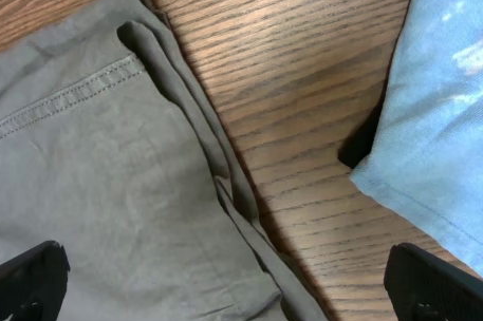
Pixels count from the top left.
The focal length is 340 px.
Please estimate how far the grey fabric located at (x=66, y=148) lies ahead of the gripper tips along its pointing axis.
4.8 inches
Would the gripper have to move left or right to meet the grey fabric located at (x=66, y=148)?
left
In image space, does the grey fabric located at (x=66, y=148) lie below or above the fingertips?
above
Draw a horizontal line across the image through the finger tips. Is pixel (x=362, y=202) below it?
no
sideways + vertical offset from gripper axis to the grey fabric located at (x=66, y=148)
4.0 inches left; 1.1 inches down
